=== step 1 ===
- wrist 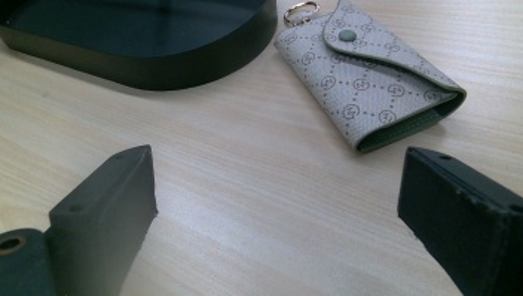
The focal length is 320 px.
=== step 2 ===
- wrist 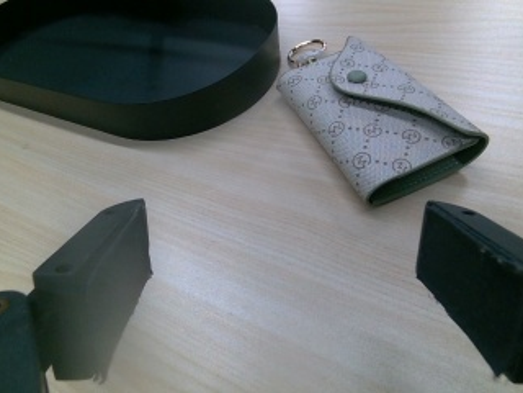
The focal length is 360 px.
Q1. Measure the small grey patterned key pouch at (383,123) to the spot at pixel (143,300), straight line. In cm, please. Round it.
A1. approximately 14 cm

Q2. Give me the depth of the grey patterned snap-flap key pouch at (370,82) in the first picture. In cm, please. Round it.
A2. approximately 18 cm

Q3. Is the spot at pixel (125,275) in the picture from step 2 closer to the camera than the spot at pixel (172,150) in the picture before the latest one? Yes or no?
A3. yes

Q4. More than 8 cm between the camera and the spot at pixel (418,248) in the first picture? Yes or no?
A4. yes

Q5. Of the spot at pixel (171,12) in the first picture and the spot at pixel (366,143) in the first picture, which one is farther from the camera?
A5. the spot at pixel (171,12) in the first picture

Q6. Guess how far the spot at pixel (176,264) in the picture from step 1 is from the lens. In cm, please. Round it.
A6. approximately 15 cm

